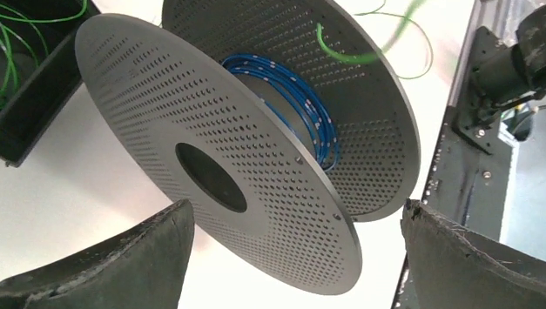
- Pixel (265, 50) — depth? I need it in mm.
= 199
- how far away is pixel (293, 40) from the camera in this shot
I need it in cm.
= 18.5
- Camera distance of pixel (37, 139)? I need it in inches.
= 9.9
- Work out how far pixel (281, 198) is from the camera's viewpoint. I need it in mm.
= 156
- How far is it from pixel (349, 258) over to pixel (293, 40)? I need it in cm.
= 10.7
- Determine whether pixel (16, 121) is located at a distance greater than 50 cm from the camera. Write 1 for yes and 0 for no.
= 0
